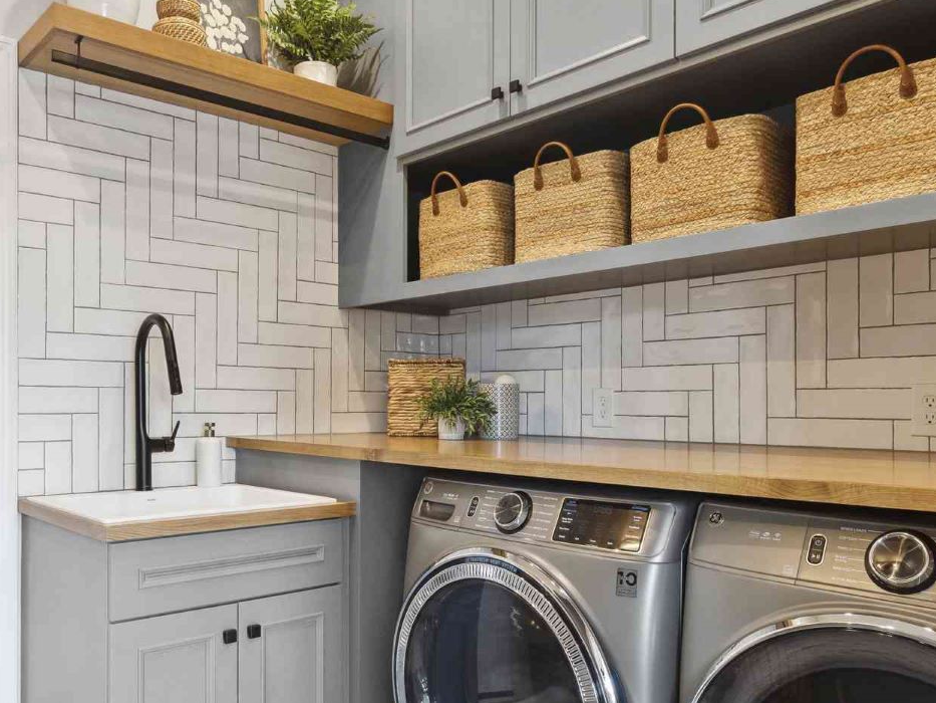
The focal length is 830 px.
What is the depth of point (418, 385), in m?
2.629
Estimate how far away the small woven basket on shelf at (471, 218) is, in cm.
238.9
